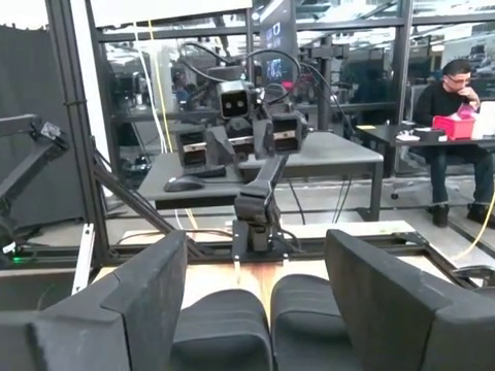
Q: What's the approach distance from the fingertips to the slides @ (261,319)?
A: About 0.135 metres.
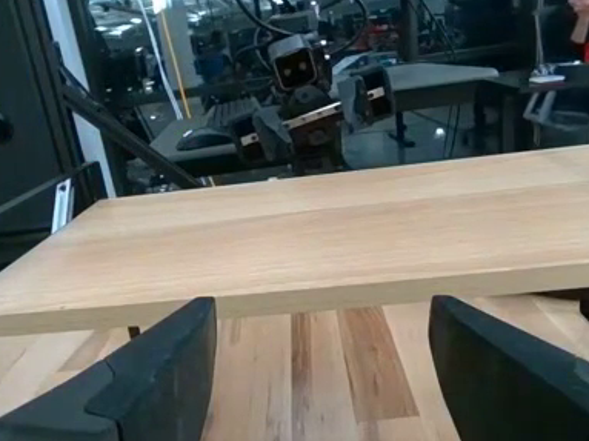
Q: What's the approach distance from the fingertips to the board @ (319,238)?
A: About 0.152 metres.
